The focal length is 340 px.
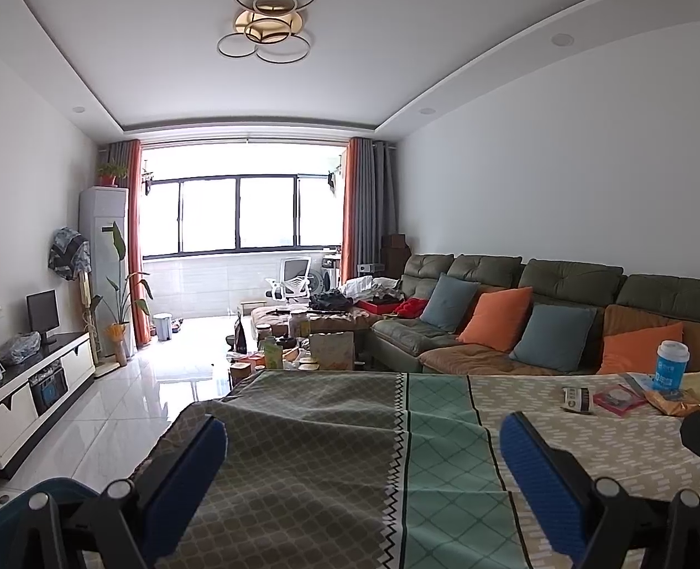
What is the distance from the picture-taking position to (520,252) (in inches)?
86.70

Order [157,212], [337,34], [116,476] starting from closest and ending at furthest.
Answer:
[116,476]
[337,34]
[157,212]

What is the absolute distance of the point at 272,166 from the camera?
4794 millimetres

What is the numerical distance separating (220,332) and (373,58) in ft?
10.943

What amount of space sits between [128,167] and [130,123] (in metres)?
0.508

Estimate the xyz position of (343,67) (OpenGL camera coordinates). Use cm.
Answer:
(-7.5, 174.4, -233.7)

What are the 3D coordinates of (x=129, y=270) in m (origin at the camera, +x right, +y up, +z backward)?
(-2.322, 0.202, -3.057)

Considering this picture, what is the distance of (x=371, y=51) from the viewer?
208.4 centimetres

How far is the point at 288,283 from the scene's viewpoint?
4194mm

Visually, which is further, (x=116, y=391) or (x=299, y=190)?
(x=299, y=190)

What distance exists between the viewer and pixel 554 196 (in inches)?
74.18

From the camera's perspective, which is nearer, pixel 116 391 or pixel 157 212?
pixel 116 391

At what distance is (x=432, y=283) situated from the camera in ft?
9.020

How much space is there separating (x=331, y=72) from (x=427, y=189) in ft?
5.139

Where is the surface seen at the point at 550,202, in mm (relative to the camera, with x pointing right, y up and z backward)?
(1300, 569, -1921)

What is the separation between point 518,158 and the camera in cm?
217.8

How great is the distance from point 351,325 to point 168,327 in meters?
2.405

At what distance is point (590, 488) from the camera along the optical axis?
0.178ft

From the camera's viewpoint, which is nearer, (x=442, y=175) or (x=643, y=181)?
(x=643, y=181)

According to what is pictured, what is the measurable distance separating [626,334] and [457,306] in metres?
1.207

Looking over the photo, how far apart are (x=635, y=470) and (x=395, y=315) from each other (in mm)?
2427

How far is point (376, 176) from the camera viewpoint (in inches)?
155.42

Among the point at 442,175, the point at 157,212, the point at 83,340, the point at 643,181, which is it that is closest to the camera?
the point at 643,181
